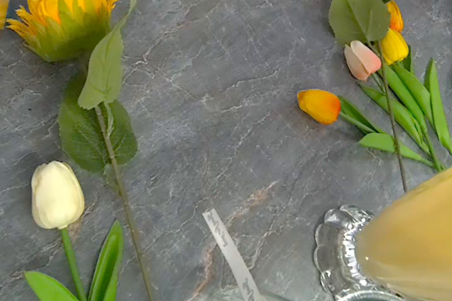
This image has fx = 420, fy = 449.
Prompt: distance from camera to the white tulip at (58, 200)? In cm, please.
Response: 29.8cm

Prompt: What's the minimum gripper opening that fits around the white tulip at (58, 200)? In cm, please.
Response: 3.3cm

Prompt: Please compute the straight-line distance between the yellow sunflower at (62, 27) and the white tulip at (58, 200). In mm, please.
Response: 121mm

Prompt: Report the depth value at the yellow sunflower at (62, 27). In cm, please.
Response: 32.6cm

